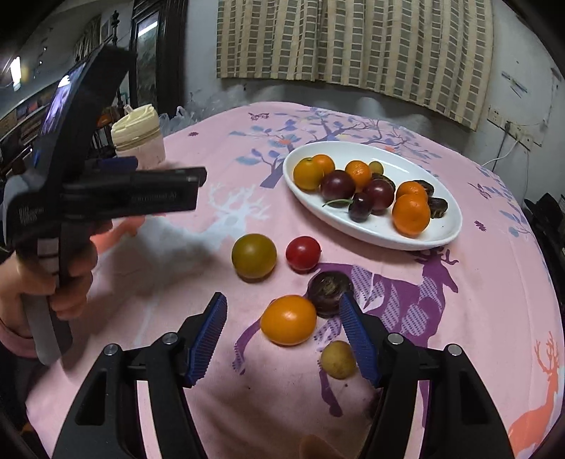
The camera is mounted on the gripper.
Question: Ranking the objects by how close they appear to the image's bottom edge, closest first, does the dark fruit at pixel (x=379, y=190) rank above the orange at pixel (x=289, y=319)?
Answer: No

Question: If the frame were rotated by two half-turns, where would the orange at pixel (x=289, y=319) sit relative to the dark fruit at pixel (x=379, y=190), left or right?
Answer: Left

Question: Suppose someone at the camera is told the orange at pixel (x=289, y=319) is rightward of the dark fruit at pixel (x=379, y=190). Were they told the truth?
Answer: No

Question: Under the rule 'ignore the orange at pixel (x=289, y=319) unless it is the nearer of it and the dark fruit at pixel (x=379, y=190) to the lens', is the orange at pixel (x=289, y=319) ignored?
Answer: No

Question: Rebuilding this photo as paper cutout layers, should the orange at pixel (x=289, y=319) be placed behind the dark fruit at pixel (x=379, y=190)?
Answer: No

